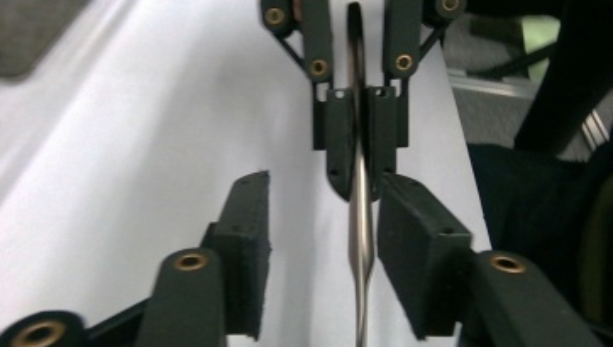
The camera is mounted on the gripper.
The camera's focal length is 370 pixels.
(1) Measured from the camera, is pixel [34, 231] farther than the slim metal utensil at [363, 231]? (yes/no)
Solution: Yes.
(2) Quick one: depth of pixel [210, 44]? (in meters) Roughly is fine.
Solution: 0.25
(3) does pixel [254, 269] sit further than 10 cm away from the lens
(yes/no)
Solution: No.
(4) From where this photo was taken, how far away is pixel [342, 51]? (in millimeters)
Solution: 251
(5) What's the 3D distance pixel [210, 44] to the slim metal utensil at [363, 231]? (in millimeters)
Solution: 187
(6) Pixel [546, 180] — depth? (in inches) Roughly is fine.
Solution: 12
